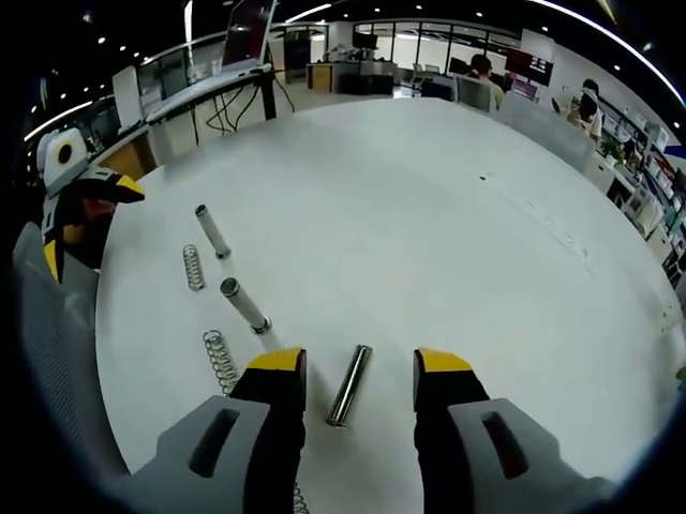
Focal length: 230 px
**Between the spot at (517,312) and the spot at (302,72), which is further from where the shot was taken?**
The spot at (302,72)

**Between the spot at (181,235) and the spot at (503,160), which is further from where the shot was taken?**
The spot at (503,160)

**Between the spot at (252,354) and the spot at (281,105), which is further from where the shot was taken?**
The spot at (281,105)

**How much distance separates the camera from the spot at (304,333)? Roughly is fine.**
Around 15 centimetres

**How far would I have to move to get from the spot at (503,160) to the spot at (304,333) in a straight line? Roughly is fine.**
Around 50 centimetres

